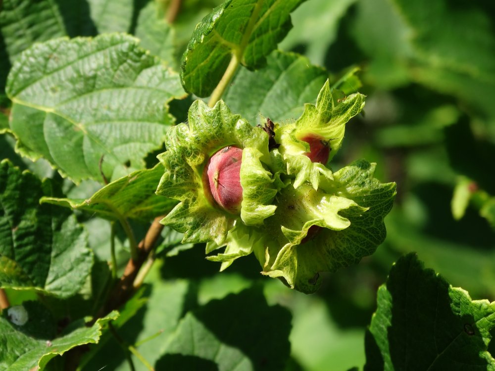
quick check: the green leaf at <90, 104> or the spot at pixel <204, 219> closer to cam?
the spot at pixel <204, 219>
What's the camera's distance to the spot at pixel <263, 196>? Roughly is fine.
about 198 mm
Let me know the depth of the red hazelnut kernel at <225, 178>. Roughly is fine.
about 204 mm
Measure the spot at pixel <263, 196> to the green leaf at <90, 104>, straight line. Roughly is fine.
about 73 mm
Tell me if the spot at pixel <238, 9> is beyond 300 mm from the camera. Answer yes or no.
no
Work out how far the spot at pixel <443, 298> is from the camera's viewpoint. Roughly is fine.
about 225 mm
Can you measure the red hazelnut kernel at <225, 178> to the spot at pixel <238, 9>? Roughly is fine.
about 46 mm
